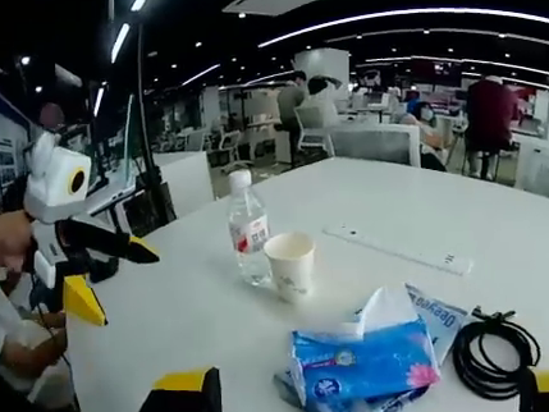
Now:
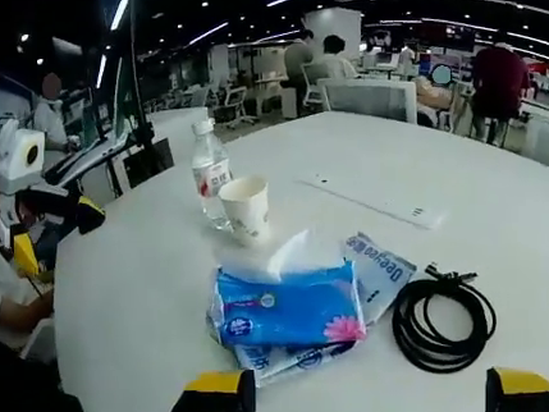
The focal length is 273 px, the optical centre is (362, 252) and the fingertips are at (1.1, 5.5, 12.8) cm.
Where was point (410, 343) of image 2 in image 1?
[472, 378]
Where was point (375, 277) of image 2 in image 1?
[432, 324]
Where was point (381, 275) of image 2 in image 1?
[437, 323]
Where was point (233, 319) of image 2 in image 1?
[319, 381]
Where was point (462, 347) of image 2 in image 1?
[516, 375]
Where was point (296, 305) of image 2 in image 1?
[376, 360]
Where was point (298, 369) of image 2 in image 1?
out of view
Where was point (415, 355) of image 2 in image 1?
[478, 387]
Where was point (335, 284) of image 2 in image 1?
[411, 337]
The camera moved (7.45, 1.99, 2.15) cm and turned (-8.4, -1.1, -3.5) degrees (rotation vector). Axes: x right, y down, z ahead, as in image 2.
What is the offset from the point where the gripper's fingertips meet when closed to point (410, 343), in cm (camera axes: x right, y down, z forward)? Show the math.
In image 1: (472, 378)
Lens distortion: too large to triangulate
Depth by eye ≈ 26.0 cm
Right of the camera ≈ 4.8 cm
Down from the camera ≈ 9.1 cm
Offset = (right, down, depth) - fingertips = (4.8, 9.1, 26.0) - (1.1, 5.5, 12.8) = (3.7, 3.6, 13.2) cm
Would closing now pinch that exact spot? no
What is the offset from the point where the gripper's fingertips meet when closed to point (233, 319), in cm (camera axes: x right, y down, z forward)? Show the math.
In image 1: (319, 381)
Lens distortion: too large to triangulate
Depth by eye ≈ 21.8 cm
Right of the camera ≈ -11.5 cm
Down from the camera ≈ 5.9 cm
Offset = (right, down, depth) - fingertips = (-11.5, 5.9, 21.8) - (1.1, 5.5, 12.8) = (-12.6, 0.4, 9.0) cm
Would closing now pinch that exact spot? no
